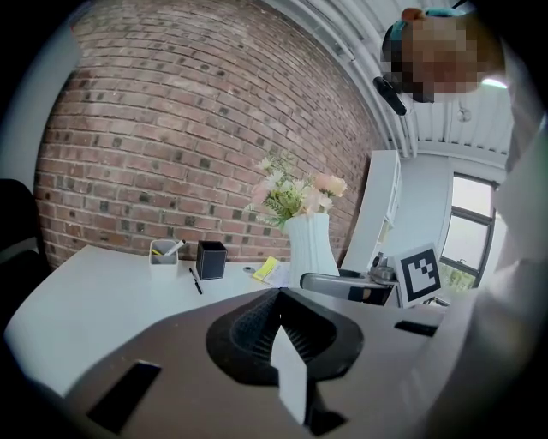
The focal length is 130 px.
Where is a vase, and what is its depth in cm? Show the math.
Position in the image: (306, 231)
Edges: (290, 252), (330, 245)
Span in the image = sqrt((330 - 290)^2 + (252 - 245)^2) = 41 px
True span: about 5.9 cm
Depth = focal length * true span / span in the image = 130 * 5.9 / 41 = 18.7 cm
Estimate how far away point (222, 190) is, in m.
0.502
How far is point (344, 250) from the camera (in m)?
1.246
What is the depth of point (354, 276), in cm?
19.2
